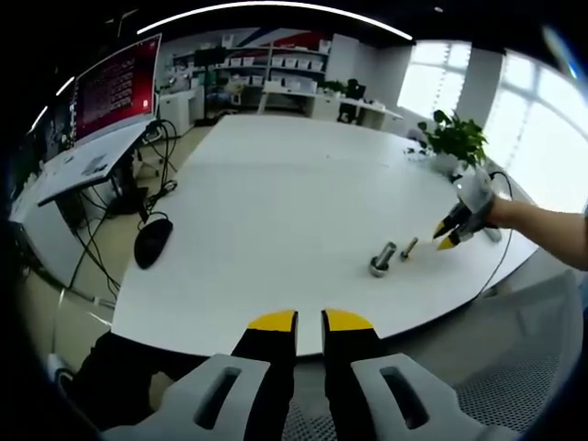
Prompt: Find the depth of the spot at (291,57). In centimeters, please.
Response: The camera is 305.1 centimeters from the spot at (291,57).

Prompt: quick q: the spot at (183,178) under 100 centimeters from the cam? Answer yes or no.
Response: yes

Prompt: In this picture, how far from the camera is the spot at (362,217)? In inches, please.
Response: That's 17.6 inches.

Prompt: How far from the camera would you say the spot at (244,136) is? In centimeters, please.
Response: Somewhere near 74.1 centimeters.

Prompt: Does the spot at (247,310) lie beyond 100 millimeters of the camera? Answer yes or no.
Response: yes

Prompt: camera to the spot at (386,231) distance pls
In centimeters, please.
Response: 42.5 centimeters, roughly.

